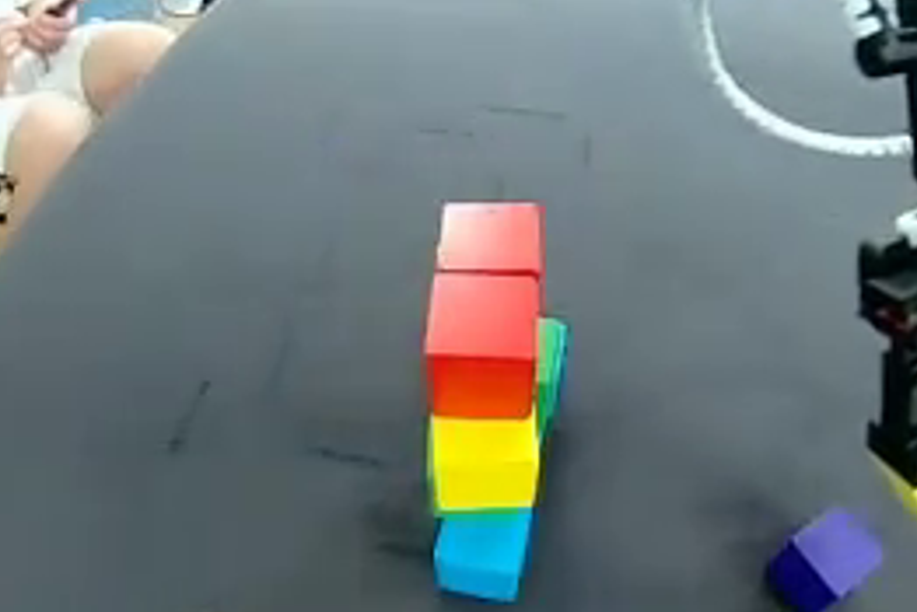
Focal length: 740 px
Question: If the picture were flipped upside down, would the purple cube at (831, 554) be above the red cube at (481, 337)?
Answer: Yes.

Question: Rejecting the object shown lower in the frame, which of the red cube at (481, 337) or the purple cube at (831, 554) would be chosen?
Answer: The red cube.

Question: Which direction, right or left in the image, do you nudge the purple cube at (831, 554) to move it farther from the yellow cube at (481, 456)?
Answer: Right.

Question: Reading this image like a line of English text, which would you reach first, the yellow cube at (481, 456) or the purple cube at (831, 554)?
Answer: The yellow cube.

